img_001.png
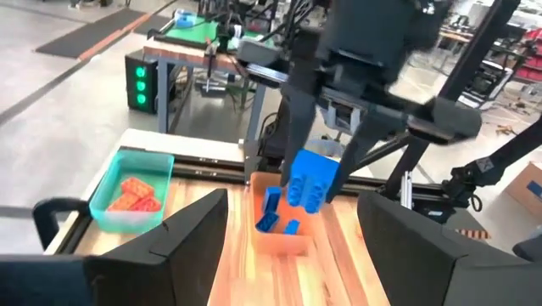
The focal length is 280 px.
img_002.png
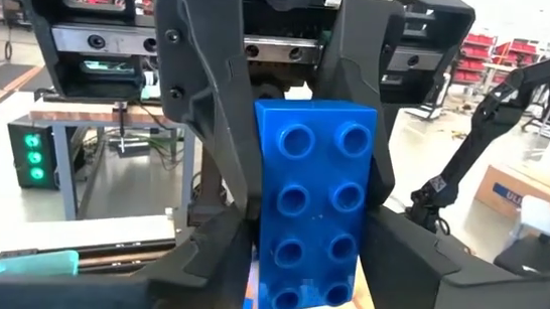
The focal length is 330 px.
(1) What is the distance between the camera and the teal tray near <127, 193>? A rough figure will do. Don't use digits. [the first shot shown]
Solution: fifty-nine centimetres
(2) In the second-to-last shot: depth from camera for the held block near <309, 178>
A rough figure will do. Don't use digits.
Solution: twenty-three centimetres
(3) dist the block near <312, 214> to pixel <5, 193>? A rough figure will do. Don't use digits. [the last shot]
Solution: two hundred eighty-nine centimetres
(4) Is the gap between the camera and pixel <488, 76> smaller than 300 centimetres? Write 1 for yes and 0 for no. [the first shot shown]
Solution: 0
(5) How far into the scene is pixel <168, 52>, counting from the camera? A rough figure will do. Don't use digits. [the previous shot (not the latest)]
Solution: one hundred fifty-five centimetres
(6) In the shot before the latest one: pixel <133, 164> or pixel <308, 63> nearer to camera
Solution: pixel <308, 63>
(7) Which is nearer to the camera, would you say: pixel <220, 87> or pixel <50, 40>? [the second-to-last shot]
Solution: pixel <220, 87>
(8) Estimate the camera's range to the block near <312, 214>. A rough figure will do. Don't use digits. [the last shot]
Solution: nine centimetres
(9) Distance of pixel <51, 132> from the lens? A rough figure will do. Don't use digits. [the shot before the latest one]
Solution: two hundred twelve centimetres
